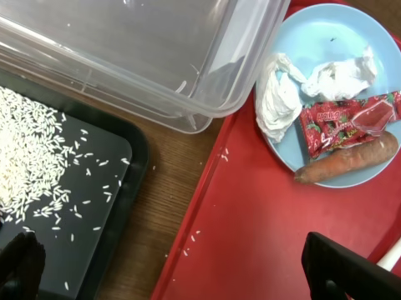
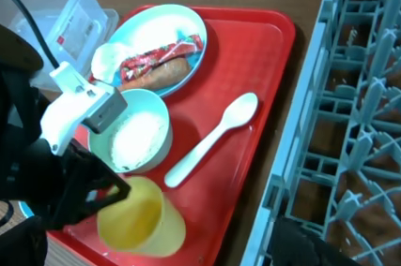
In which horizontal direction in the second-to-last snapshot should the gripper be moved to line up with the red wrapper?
Right.

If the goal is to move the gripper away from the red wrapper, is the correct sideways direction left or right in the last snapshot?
Right.

